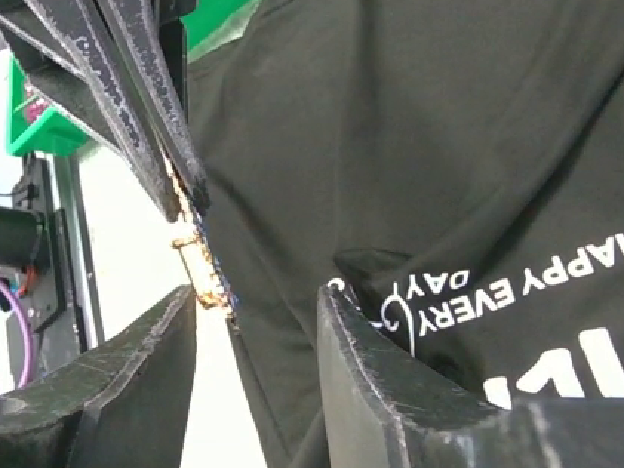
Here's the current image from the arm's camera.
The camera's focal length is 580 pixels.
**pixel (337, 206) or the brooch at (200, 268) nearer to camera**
the brooch at (200, 268)

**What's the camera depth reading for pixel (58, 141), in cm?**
57.5 cm

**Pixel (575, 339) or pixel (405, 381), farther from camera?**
pixel (575, 339)

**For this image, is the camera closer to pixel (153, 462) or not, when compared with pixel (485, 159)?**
yes

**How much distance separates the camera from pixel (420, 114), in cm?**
34.2 cm

